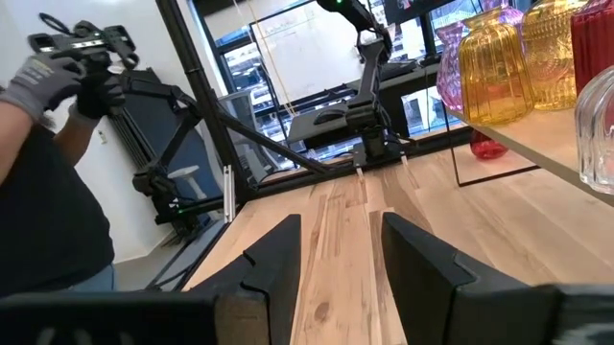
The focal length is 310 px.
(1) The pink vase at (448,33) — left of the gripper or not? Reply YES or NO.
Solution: NO.
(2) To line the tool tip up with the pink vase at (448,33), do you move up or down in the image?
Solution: up
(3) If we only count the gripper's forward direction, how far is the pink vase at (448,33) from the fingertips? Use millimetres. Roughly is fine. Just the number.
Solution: 339
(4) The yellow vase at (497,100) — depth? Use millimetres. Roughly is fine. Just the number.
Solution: 302
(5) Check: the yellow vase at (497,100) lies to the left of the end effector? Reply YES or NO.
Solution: NO.
